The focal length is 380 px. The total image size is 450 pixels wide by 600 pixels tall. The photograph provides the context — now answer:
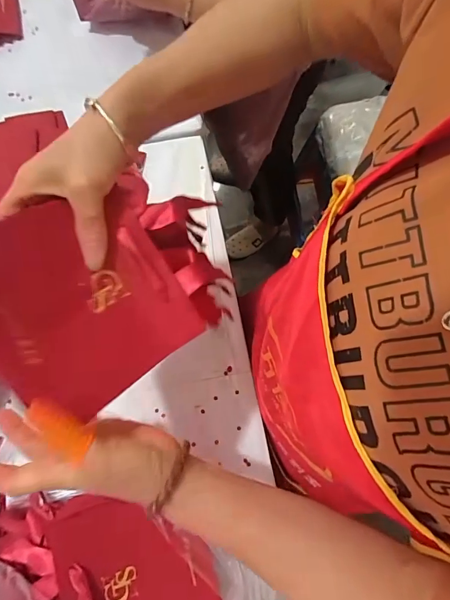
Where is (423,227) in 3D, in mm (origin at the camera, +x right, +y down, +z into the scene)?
(91, -33, 174)

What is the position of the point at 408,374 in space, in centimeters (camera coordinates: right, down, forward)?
(8.3, 3.3, 17.4)

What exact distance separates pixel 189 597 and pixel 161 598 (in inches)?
1.01

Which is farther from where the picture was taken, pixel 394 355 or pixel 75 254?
pixel 75 254

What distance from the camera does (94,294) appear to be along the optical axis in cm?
27.0

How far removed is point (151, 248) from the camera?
11.19 inches

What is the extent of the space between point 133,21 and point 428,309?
0.638m

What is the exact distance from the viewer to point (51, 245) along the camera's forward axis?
24.8 centimetres

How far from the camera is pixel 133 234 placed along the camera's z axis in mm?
279

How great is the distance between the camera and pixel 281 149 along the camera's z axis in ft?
3.629

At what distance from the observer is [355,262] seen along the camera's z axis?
198 millimetres

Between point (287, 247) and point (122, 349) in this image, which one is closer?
point (122, 349)

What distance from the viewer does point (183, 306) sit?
0.295 meters

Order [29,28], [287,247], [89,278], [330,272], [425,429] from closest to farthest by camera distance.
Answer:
[425,429], [330,272], [89,278], [29,28], [287,247]

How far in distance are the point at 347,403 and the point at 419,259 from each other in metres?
0.082

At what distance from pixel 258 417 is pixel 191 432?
8.3 cm

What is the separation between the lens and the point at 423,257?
0.175m

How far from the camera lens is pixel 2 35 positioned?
577 millimetres

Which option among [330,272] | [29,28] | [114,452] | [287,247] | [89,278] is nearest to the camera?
[330,272]

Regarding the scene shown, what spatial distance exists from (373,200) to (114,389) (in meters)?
0.201

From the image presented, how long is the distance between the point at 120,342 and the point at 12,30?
2.019 feet

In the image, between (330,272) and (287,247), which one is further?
(287,247)

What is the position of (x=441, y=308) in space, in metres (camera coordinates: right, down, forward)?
(0.094, 0.003, 0.167)
